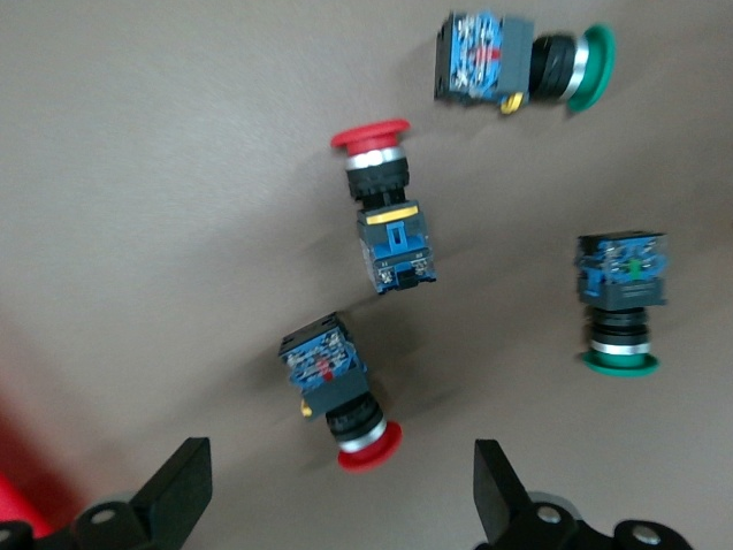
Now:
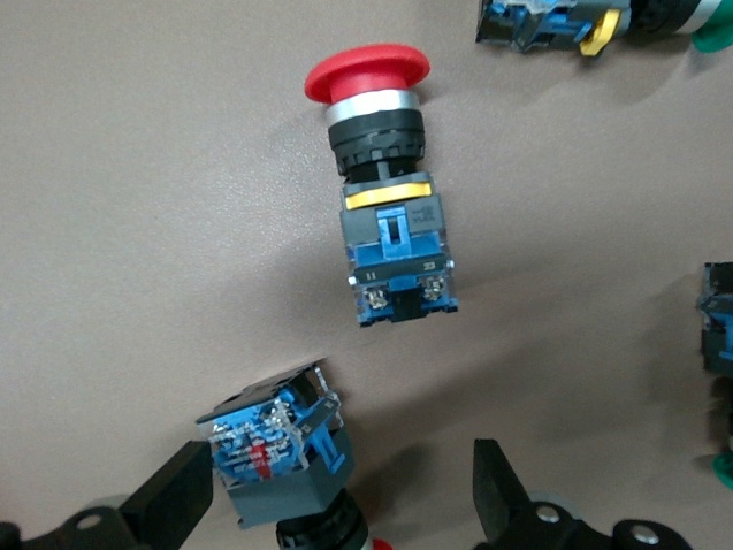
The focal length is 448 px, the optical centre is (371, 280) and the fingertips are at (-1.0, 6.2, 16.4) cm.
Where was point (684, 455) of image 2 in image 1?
[568, 354]
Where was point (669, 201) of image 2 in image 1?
[556, 199]
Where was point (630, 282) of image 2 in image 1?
[535, 251]
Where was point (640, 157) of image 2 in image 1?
[538, 172]
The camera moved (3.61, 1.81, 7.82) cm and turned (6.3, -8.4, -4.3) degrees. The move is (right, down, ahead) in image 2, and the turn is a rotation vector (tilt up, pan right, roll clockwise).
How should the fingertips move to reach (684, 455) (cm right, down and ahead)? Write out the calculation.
In image 1: (568, 354)
Lens distortion: small, but there's too little parallax to triangulate reliably
Depth ≈ 16.7 cm
Right of the camera ≈ 11.8 cm
Down from the camera ≈ 6.6 cm
Offset = (right, down, depth) − fingertips = (11.8, 6.6, 16.7) − (-1.0, 6.2, 16.4) = (12.8, 0.4, 0.3) cm
Between the fingers? no
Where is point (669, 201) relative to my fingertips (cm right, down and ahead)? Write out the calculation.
In image 1: (556, 199)
Lens distortion: small
With the camera's turn undone = (556, 199) rotated by (-6.3, 8.4, 4.3) degrees = (640, 262)
Shift in y = 262 − 201 = 61 px
Pixels from centre = 262 − 280 = -18 px
Depth = (focal length × move down − pixels from centre × move ahead) / shift = (448 × 1.81 − (-18) × 7.82) / 61 = (810.88 − (-140.76)) / 61 = 951.64 / 61 = 15.6 cm
Right of the camera = (x − centre x) × depth / focal length = (669 − 371) × 15.6 / 448 = 10.4 cm
Down from the camera = (y − centre y) × depth / focal length = (201 − 280) × 15.6 / 448 = -2.8 cm
Offset = (right, down, depth) − fingertips = (10.4, -2.8, 15.6) − (-1.0, 6.2, 16.4) = (11.4, -9.0, -0.8) cm
Between the fingers? no
